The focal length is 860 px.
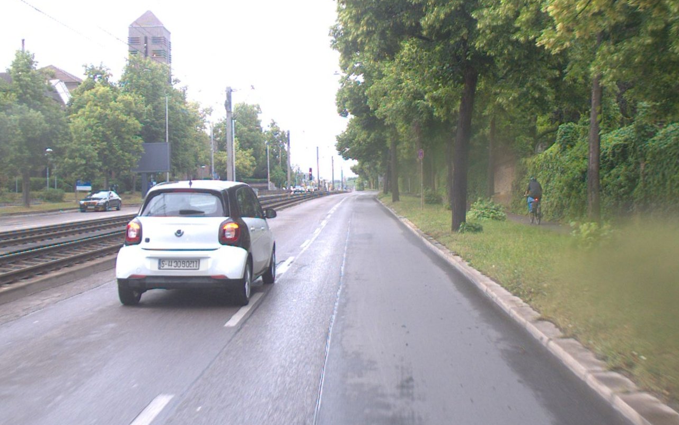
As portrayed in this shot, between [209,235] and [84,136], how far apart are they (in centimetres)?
6232

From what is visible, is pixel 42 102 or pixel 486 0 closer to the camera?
pixel 486 0

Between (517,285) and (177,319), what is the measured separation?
4.61m

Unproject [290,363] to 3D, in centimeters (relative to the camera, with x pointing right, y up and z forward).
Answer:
(-41, -122, 740)

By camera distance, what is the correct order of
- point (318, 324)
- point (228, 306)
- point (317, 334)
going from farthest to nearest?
point (228, 306) > point (318, 324) > point (317, 334)

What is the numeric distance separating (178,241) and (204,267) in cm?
41

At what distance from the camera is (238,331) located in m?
9.03

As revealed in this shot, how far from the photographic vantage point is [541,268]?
41.9 ft

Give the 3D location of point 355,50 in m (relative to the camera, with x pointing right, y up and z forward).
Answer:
(0.47, 4.37, 24.05)

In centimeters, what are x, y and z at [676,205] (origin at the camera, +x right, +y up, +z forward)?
(791, 14, 1977)

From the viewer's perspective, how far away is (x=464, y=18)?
766 inches

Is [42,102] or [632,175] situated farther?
[42,102]

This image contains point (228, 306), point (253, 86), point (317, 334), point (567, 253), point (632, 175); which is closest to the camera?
point (317, 334)

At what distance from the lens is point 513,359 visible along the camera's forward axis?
758 centimetres

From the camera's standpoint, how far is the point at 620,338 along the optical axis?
7.18 meters

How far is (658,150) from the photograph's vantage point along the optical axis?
68.0 ft

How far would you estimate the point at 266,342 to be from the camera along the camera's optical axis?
329 inches

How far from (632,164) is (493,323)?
1548 cm

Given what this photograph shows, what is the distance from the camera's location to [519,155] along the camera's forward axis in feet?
129

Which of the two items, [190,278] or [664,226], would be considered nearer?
[190,278]

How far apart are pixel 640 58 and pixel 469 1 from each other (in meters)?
6.27

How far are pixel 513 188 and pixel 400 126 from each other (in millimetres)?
10778

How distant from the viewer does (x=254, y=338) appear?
8.51 m
